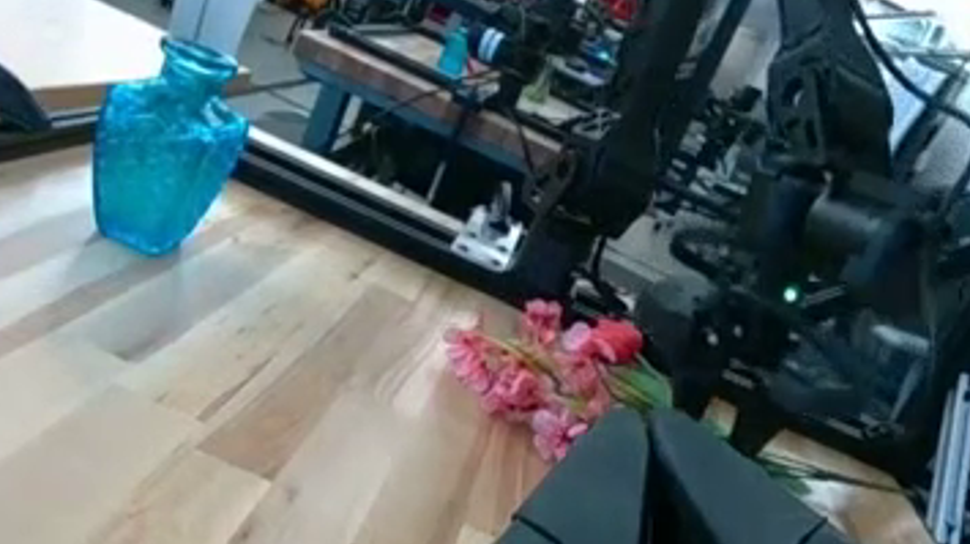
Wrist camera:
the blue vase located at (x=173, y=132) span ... 5 in
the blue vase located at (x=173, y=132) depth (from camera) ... 21 in
